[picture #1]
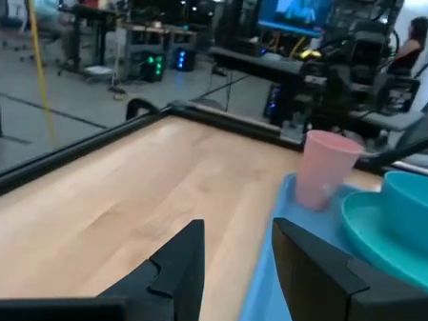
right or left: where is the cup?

Right.

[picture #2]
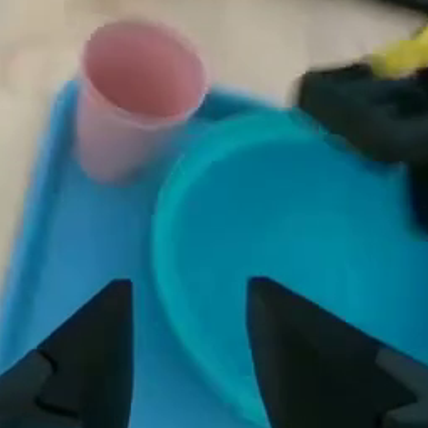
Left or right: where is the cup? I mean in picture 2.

Left.

